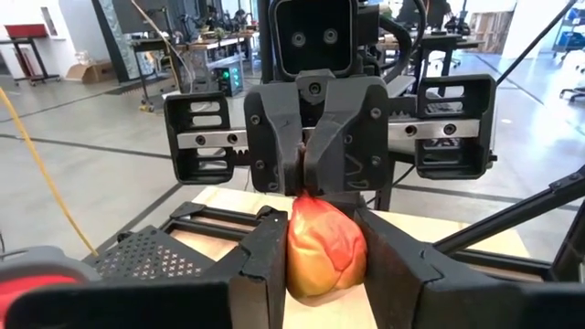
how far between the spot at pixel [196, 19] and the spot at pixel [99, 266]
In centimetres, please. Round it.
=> Approximately 508 cm
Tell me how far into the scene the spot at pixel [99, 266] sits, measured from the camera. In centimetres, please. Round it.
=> Approximately 39 cm
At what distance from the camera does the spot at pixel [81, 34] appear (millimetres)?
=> Approximately 5279 mm
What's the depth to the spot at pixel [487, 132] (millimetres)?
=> Approximately 158 mm
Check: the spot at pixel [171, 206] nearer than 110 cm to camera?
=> No
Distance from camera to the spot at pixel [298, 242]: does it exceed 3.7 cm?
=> Yes
